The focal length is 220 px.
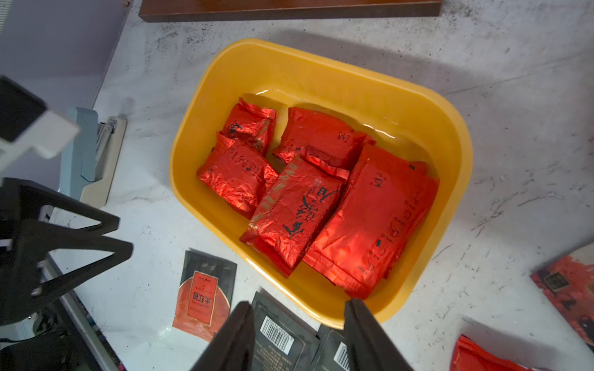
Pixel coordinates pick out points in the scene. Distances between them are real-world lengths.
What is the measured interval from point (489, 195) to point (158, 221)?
38.5cm

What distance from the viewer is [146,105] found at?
0.371m

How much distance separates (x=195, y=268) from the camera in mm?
281

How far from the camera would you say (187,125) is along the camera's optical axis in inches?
9.07

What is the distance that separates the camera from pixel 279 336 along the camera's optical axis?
22.6 centimetres

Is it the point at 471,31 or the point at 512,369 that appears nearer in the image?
the point at 512,369

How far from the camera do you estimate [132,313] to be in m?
0.318

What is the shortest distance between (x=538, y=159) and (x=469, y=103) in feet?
0.208

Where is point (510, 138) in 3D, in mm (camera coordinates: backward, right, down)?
(-178, 171, -35)

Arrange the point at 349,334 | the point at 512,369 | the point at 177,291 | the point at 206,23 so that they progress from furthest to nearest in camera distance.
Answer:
the point at 206,23
the point at 177,291
the point at 512,369
the point at 349,334

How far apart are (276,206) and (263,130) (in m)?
0.090

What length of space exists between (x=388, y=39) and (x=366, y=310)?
0.787ft

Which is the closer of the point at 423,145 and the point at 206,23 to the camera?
the point at 423,145

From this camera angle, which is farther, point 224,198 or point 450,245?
point 224,198

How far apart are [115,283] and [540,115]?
0.531 meters

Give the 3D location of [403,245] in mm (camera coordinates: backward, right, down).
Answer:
(-165, 78, 41)

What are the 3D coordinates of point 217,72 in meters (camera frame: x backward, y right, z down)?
(-0.230, -0.082, -0.108)

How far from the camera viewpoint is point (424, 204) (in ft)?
0.533

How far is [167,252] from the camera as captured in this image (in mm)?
308

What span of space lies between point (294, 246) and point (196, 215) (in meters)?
0.098

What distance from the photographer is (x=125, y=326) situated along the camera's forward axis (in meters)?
0.320

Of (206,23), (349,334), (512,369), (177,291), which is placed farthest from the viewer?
(206,23)

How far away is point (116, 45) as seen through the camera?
17.35 inches
